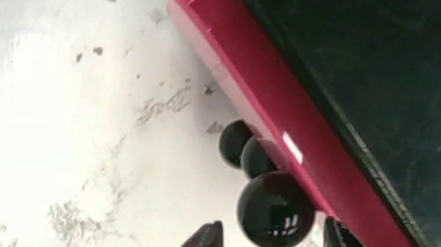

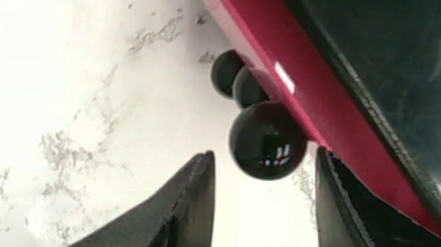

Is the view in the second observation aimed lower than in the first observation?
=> yes
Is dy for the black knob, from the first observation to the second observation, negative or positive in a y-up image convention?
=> positive
